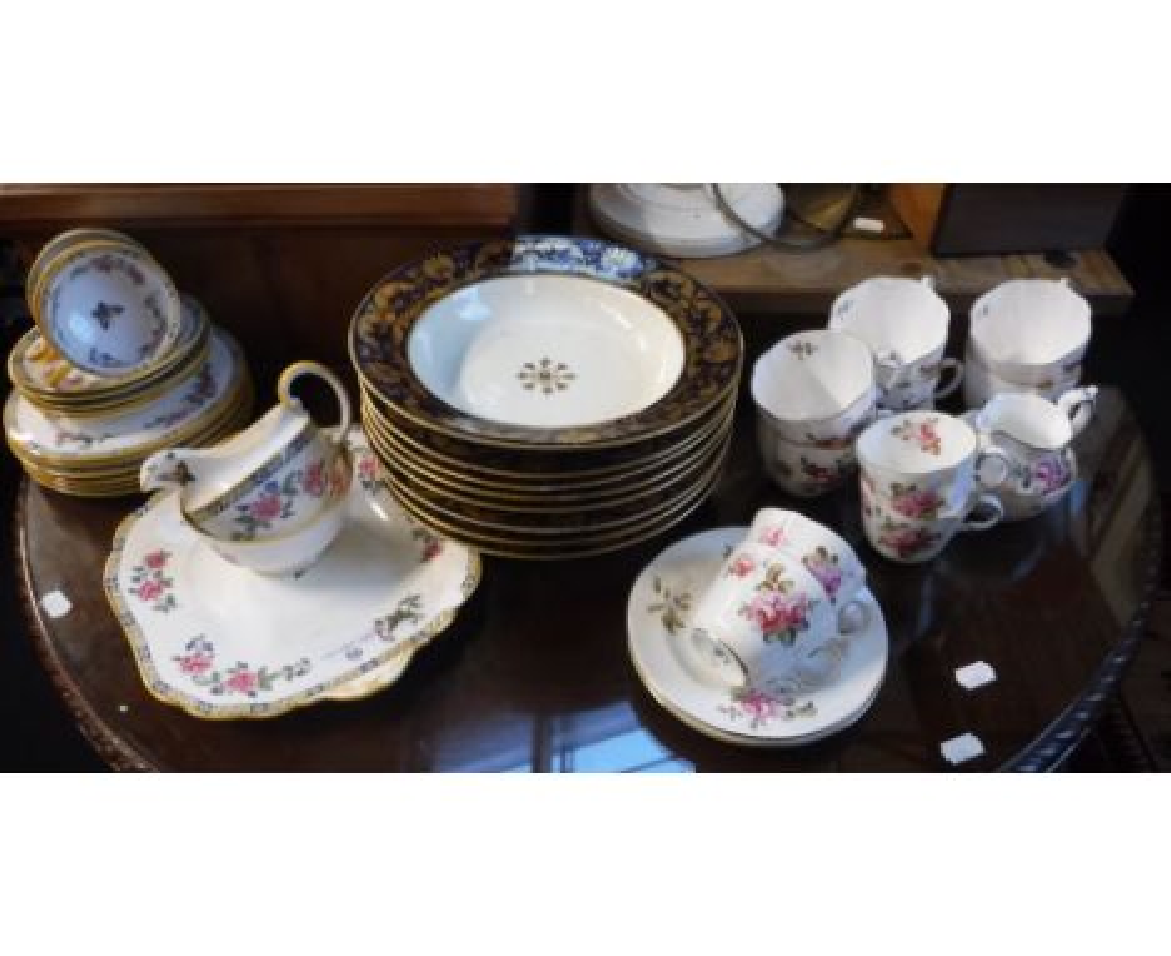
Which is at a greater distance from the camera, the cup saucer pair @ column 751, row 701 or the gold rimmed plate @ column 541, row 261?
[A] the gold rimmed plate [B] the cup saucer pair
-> [A]
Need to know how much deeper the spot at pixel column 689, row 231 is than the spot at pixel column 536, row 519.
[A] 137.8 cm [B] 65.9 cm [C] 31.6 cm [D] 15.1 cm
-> [C]
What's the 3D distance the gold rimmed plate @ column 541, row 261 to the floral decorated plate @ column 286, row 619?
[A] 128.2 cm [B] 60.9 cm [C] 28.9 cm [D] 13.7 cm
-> [C]
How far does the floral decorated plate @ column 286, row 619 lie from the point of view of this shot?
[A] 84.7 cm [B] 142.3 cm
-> [A]
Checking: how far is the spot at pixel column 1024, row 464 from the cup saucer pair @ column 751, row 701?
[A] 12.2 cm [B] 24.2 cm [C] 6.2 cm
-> [B]
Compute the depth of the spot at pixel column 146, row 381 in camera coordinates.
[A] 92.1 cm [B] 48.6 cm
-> [A]
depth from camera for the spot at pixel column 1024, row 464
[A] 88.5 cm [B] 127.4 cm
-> [A]
